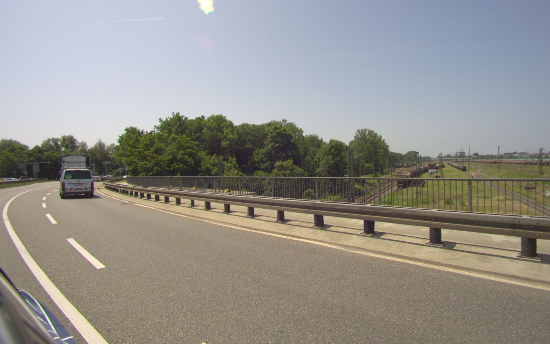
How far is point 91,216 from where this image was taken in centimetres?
1063

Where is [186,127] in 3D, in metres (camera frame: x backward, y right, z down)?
(-74.34, -22.02, -10.99)

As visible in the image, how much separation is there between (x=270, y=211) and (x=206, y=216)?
2.21 meters

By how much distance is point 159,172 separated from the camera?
1939 inches

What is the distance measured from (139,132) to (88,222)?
71.1 m

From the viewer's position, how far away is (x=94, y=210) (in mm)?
12460

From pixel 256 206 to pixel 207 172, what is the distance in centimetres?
5562

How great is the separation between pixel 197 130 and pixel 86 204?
63697 mm

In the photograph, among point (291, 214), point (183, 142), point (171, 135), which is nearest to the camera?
point (291, 214)

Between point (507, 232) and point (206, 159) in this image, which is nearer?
point (507, 232)

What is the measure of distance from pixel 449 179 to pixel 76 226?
10.5 meters

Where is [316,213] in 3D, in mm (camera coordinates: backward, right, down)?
(-6820, 1080, 978)

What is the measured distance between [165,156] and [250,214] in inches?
1930

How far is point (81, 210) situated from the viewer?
12.6 meters

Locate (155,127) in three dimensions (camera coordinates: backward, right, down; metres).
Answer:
(-75.65, -30.46, -11.06)

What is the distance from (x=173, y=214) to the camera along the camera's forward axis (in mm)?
10940

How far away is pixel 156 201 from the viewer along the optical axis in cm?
1480

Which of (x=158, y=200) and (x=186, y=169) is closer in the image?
(x=158, y=200)

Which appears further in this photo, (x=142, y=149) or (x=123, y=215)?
(x=142, y=149)

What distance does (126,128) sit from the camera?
73841mm

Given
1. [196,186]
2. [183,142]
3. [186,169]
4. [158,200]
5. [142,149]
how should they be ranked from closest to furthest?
[158,200], [196,186], [186,169], [142,149], [183,142]

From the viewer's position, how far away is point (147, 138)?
227 feet

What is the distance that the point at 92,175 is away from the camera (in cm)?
1871
